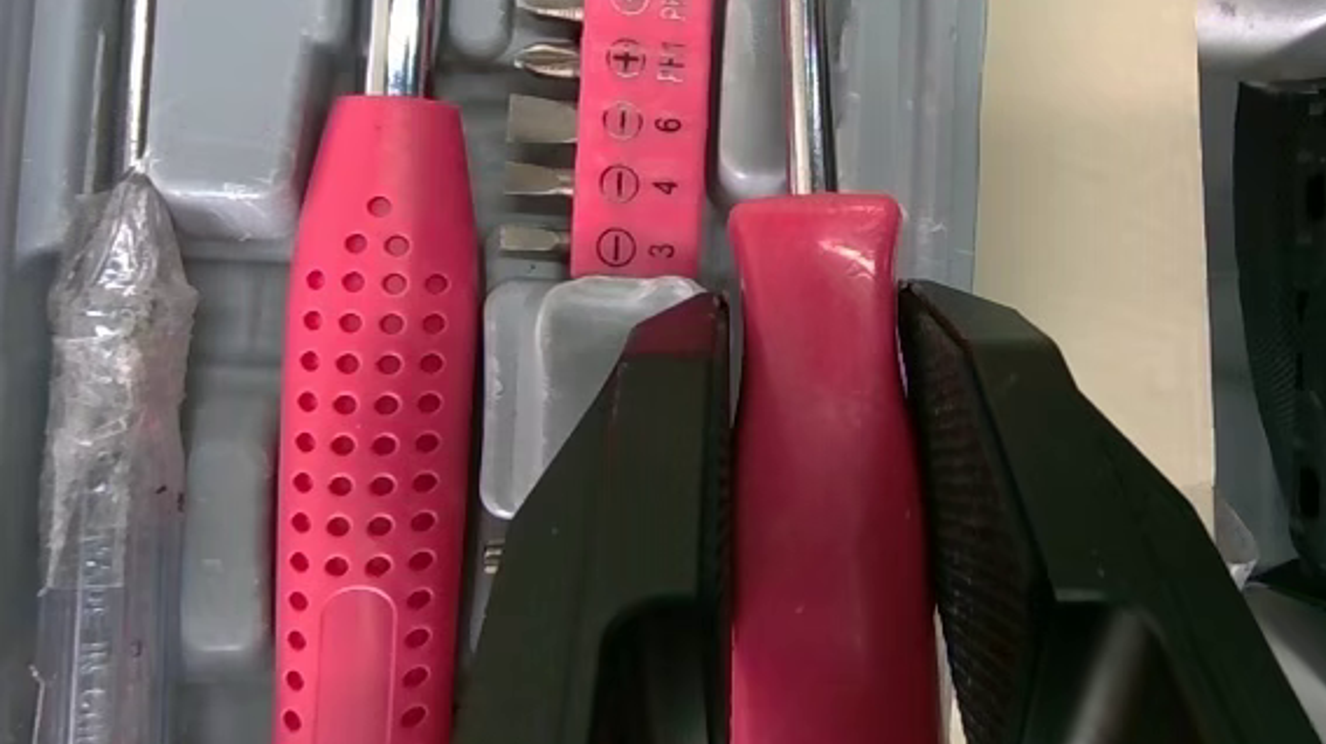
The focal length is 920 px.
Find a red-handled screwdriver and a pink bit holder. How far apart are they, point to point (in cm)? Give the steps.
Red-handled screwdriver: pixel (810, 452), depth ≈ 8.5 cm
Pink bit holder: pixel (627, 78), depth ≈ 12.0 cm
Gap in the image plane ≈ 4.6 cm
Depth gap = 12.0 - 8.5 = 3.5 cm
Distance = sqrt(gap in the image plane^2 + depth gap^2) = sqrt(4.6^2 + 3.5^2) = 5.8 cm
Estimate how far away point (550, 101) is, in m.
0.122
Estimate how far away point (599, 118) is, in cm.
12.0
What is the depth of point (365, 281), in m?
0.114
